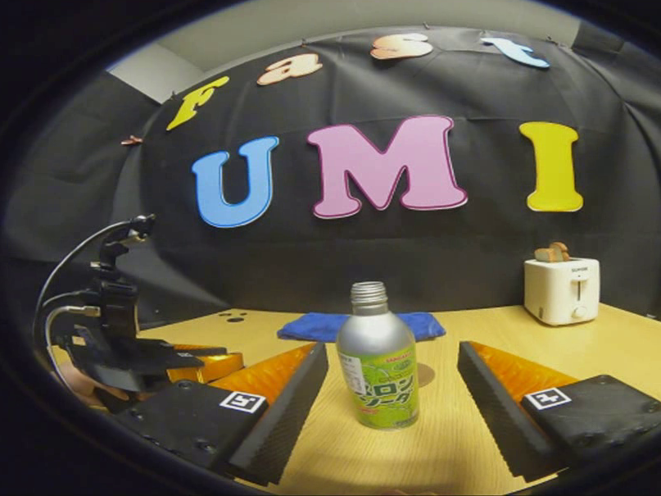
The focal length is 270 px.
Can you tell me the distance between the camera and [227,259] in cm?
76.1

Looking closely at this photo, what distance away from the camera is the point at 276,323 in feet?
2.195

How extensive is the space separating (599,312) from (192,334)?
101.3 centimetres

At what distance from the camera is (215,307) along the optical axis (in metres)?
0.803

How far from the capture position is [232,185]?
711 mm

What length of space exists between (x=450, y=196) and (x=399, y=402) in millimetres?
529

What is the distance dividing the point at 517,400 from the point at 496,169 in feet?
2.052

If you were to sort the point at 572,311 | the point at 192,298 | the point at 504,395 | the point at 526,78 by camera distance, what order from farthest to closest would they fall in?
the point at 192,298 > the point at 526,78 > the point at 572,311 > the point at 504,395

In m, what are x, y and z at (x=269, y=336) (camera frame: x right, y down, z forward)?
(-0.152, 0.231, 0.568)

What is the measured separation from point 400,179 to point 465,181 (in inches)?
6.26

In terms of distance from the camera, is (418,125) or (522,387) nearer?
(522,387)

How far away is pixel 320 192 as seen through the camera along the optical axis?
654 mm

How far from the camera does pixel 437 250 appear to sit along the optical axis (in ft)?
1.922

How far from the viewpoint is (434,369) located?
32.6cm

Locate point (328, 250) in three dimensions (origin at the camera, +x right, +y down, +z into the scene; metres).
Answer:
(-0.007, 0.007, 0.673)

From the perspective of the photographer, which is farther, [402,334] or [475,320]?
[475,320]

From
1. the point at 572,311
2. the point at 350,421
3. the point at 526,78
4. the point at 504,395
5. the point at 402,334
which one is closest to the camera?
the point at 504,395

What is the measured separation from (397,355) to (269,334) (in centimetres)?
48.4

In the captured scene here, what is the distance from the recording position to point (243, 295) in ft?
2.547

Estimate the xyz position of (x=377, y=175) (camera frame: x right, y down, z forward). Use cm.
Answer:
(10.8, -20.3, 60.4)

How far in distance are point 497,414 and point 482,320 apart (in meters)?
0.522

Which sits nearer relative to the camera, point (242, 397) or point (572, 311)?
point (242, 397)

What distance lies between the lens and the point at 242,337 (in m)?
0.572
